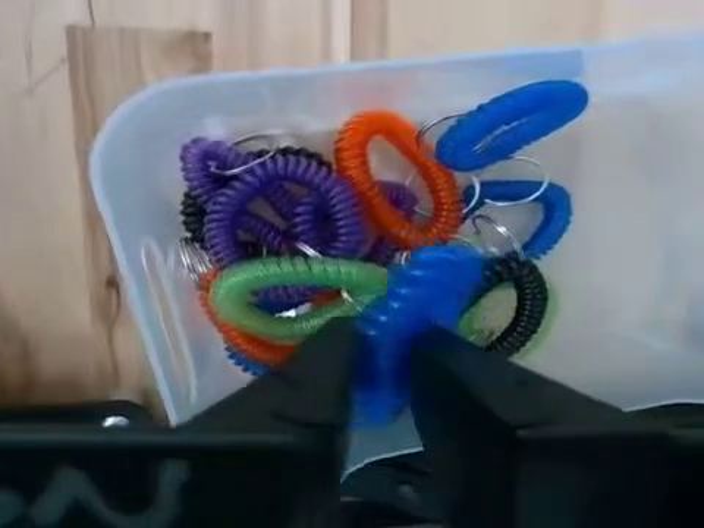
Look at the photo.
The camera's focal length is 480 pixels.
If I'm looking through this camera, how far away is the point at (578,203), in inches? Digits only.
7.8
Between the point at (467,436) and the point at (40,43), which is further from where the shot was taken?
point at (40,43)
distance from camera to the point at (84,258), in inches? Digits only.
7.3
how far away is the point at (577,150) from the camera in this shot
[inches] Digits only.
7.7
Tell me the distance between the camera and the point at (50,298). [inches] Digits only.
7.3
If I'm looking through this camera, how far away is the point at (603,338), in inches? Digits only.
8.4
